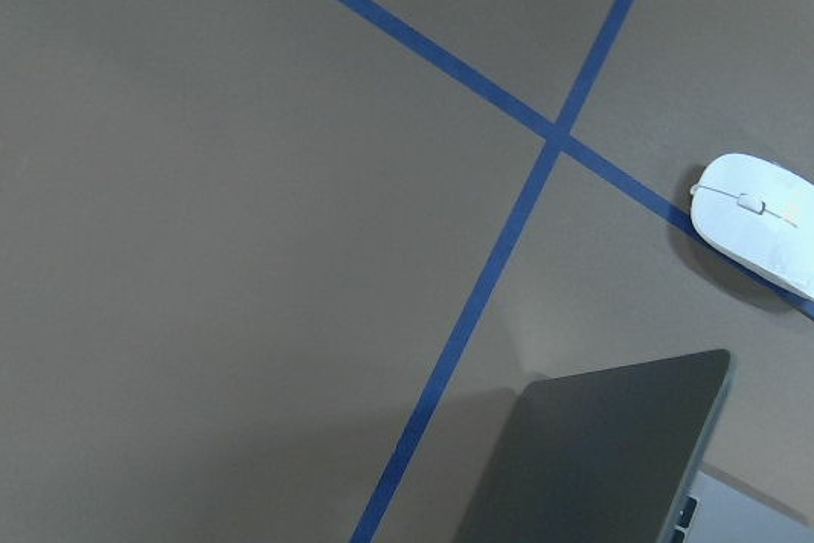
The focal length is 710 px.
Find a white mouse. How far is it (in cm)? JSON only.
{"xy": [773, 224], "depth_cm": 38.2}
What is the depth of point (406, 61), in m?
0.349
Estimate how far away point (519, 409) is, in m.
0.363
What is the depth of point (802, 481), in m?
0.413
